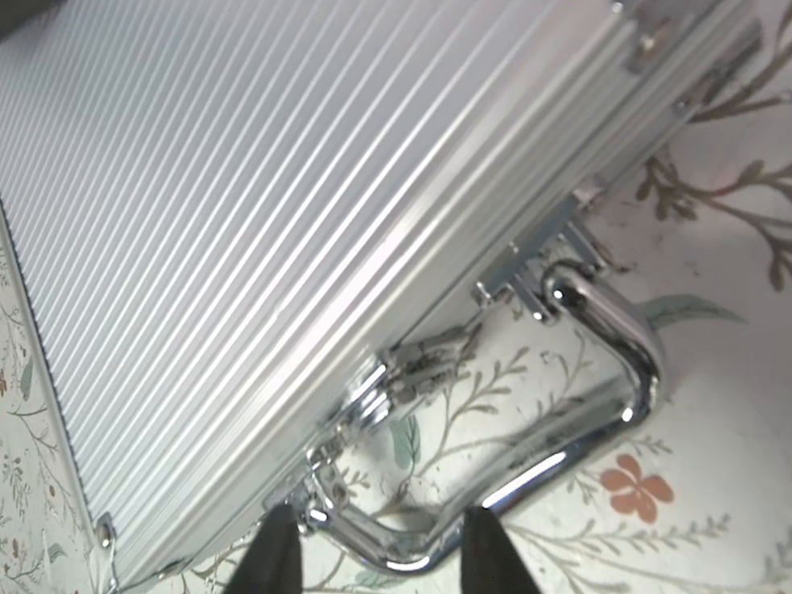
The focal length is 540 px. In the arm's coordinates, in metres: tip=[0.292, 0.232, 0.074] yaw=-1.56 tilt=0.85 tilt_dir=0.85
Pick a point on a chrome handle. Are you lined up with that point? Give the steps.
Chrome handle: pixel (594, 420)
Where the gripper would land if it went straight down: (533, 456)
Error right in the picture ~ 0.015 m
Error up in the picture ~ 0.011 m
Picture right, in the arm's axes = (cos(yaw), sin(yaw)) = (cos(-1.56), sin(-1.56)) = (0.011, -1.000)
Picture up, in the arm's axes = (-sin(yaw), cos(yaw)) = (1.000, 0.011)
Move = error right * picture right + error up * picture up = 0.015 * (0.011, -1.000) + 0.011 * (1.000, 0.011) = (0.011, -0.015) m
Target = tip + move = (0.292, 0.232) + (0.011, -0.015) = (0.303, 0.217) m
Distance to move = sqrt(0.011**2 + (-0.015)**2) = 0.019 m
Lined up (within 0.02 m)? 0.019 < 0.02, so yes
